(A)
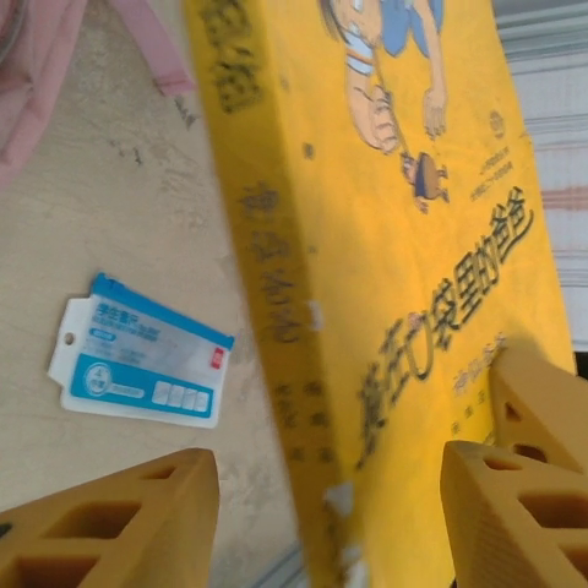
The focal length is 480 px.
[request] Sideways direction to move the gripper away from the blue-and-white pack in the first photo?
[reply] right
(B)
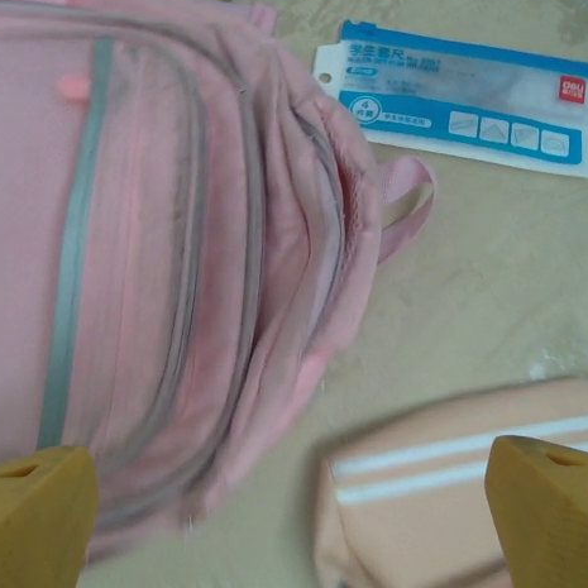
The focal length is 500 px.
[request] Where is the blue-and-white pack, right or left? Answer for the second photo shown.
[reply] right
